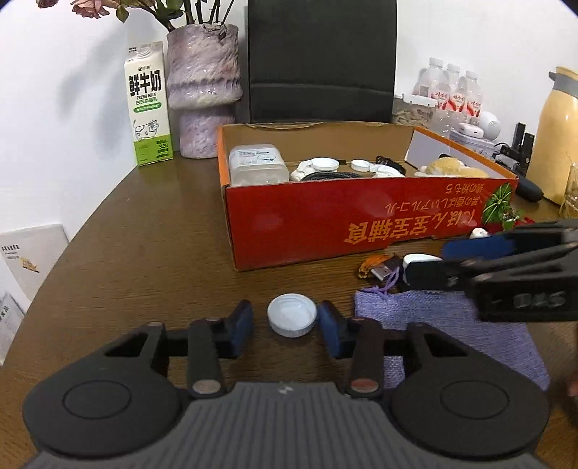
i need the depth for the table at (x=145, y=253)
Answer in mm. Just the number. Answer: 221
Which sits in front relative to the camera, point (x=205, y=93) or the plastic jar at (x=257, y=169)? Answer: plastic jar at (x=257, y=169)
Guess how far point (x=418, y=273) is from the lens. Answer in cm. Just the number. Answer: 15.0
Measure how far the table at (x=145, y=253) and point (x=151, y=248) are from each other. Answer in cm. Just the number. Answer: 0.8
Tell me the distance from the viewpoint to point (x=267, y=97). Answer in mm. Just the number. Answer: 390
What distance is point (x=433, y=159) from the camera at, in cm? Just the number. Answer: 36.4
